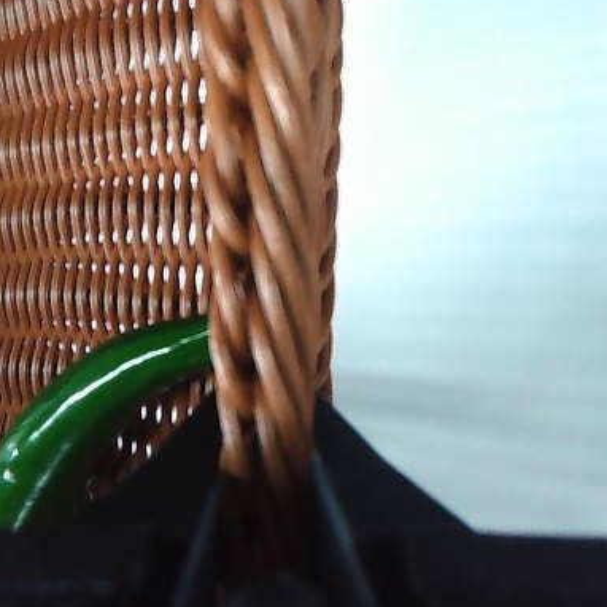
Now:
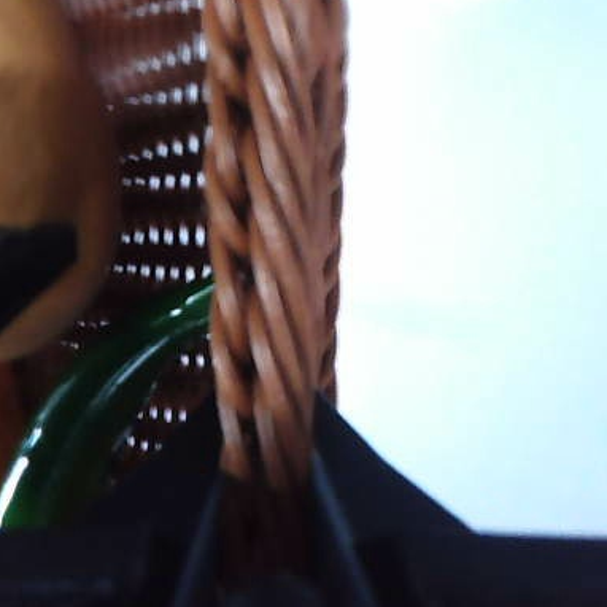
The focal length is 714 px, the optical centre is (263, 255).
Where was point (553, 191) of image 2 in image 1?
[427, 222]
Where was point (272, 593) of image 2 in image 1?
on the gripper
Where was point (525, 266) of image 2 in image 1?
[408, 299]
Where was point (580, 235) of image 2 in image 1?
[455, 263]
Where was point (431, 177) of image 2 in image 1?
hidden
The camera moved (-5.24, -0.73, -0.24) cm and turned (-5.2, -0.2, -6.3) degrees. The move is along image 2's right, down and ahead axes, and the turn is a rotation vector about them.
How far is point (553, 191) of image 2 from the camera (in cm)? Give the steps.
Match in image 1: (427, 222)
Lens distortion: small
Corrected for the turn = (427, 222) rotated by (5.2, 0.2, 6.3) degrees = (437, 175)
Shift in x = 437 - 553 = -116 px
Pixels from centre = 437 - 263 = 174 px
Depth = (focal length * move right - pixels from centre * move ahead) / shift = (714 * (-5.24) - 174 * (-0.24)) / (-116) = (-3741.36 - (-41.76)) / (-116) = -3699.6 / (-116) = 31.9 cm
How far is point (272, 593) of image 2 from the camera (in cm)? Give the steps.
Match in image 1: it moves with the camera, so can't triangulate
Estimated depth ~ 7.7 cm
